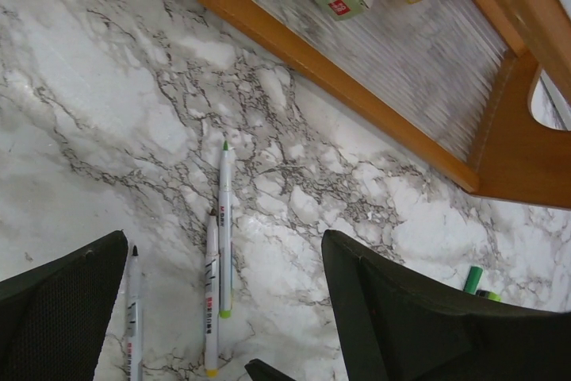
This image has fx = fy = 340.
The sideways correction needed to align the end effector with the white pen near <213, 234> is 0.012 m left.
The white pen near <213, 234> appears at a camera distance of 0.254 m.
